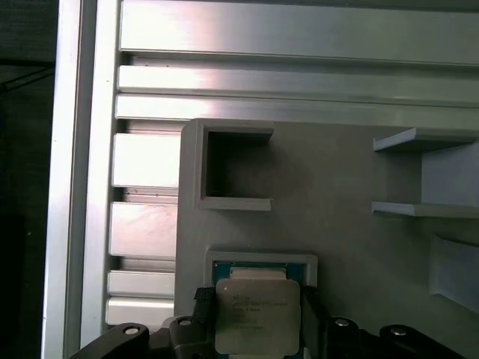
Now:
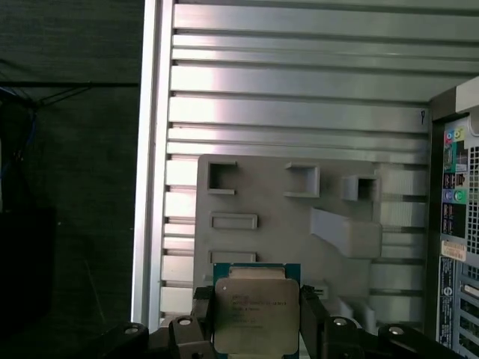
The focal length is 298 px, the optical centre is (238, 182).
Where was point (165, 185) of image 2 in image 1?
[112, 187]
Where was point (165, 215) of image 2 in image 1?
[110, 250]
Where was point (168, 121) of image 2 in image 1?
[120, 52]
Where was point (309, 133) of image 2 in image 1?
[418, 76]
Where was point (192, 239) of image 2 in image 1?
[169, 304]
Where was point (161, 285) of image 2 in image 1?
out of view
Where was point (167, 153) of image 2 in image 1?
[116, 119]
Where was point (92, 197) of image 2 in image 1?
hidden
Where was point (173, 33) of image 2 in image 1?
out of view
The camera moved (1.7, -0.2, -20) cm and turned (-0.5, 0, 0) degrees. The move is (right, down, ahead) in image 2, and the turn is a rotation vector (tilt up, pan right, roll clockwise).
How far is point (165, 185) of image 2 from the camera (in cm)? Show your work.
In image 1: (112, 187)
Lens distortion: small
With the camera's turn undone = (112, 187) rotated by (0.5, 0, 0) degrees = (112, 184)
Shift in x = 112 − 165 = -53 px
Pixels from centre = 112 − 238 = -126 px
Depth = (focal length × move right − pixels from centre × move ahead) ÷ shift = (298 × 1.7 − (-126) × (-20)) ÷ (-53) = (506.6 − 2520) ÷ (-53) = -2013.4 ÷ (-53) = 38.0 cm
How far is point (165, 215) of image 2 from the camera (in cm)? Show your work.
In image 1: (110, 250)
Lens distortion: small
With the camera's turn undone = (110, 250) rotated by (0.5, 0, 0) degrees = (110, 247)
Shift in x = 110 − 165 = -55 px
Pixels from centre = 110 − 238 = -128 px
Depth = (focal length × move right − pixels from centre × move ahead) ÷ shift = (298 × 1.7 − (-128) × (-20)) ÷ (-55) = (506.6 − 2560) ÷ (-55) = -2053.4 ÷ (-55) = 37.3 cm
